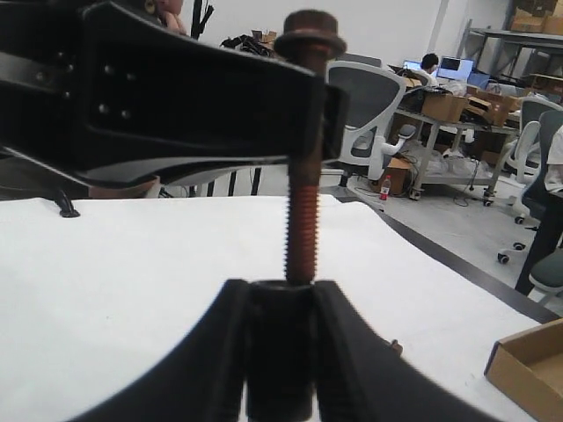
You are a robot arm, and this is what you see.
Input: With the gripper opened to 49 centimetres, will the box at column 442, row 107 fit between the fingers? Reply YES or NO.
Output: YES
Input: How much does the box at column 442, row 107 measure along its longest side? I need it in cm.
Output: Approximately 30.1 centimetres.
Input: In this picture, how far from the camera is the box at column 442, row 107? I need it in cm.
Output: Its depth is about 346.1 centimetres.
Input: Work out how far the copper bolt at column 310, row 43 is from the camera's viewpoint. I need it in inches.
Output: 4.3 inches or so.
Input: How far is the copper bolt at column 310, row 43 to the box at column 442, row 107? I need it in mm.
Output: I get 3641 millimetres.
